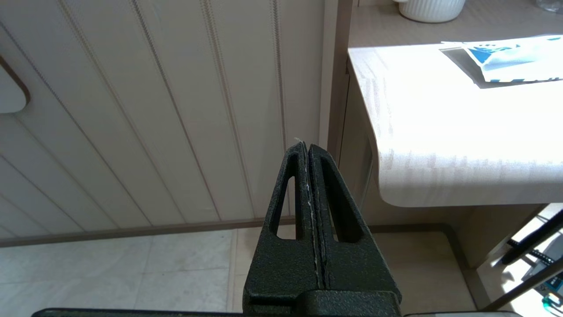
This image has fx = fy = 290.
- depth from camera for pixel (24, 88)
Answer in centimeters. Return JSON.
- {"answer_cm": 63.1}
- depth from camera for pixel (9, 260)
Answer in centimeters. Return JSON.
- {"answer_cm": 115.2}
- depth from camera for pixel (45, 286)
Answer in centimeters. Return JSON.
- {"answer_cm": 108.7}
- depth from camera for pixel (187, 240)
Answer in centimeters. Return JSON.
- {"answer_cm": 113.1}
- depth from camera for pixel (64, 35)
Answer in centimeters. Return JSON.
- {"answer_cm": 54.2}
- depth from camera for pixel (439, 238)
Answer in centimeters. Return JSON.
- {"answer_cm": 106.5}
